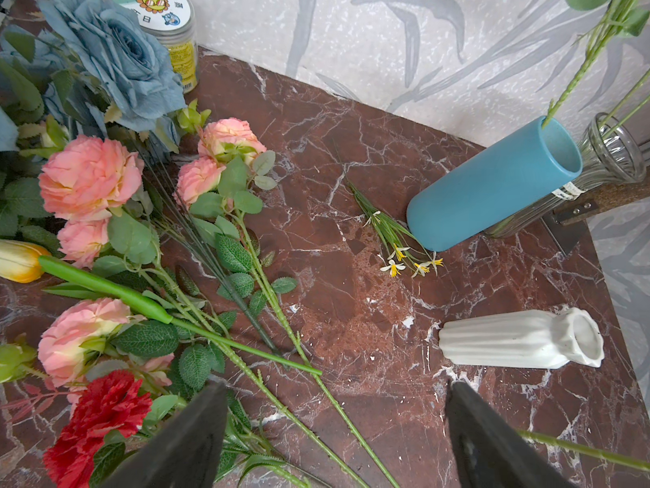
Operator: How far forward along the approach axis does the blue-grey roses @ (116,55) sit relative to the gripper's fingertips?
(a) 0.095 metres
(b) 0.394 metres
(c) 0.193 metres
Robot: (c) 0.193 metres
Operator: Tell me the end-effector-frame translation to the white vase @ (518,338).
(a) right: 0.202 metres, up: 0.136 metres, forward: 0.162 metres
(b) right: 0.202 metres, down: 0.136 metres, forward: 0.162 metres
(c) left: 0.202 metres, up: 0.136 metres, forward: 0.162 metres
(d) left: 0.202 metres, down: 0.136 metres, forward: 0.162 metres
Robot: (b) right: 0.202 metres, down: 0.136 metres, forward: 0.162 metres
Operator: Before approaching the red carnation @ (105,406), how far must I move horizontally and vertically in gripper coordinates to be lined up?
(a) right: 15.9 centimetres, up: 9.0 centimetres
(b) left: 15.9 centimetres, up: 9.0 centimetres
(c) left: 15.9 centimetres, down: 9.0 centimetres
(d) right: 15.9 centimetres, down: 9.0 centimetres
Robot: (c) left: 15.9 centimetres, down: 9.0 centimetres
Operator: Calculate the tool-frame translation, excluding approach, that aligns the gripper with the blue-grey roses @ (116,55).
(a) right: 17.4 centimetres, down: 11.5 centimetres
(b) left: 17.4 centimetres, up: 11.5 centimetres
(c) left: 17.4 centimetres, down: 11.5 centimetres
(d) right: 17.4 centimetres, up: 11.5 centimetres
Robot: (b) left: 17.4 centimetres, up: 11.5 centimetres
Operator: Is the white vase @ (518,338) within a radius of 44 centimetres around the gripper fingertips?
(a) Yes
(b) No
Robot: (a) Yes
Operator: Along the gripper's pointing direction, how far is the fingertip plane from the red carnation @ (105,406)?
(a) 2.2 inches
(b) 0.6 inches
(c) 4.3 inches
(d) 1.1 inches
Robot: (a) 2.2 inches
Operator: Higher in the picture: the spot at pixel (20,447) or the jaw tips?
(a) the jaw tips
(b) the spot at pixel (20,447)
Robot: (a) the jaw tips
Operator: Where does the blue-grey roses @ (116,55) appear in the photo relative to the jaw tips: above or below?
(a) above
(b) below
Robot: (a) above
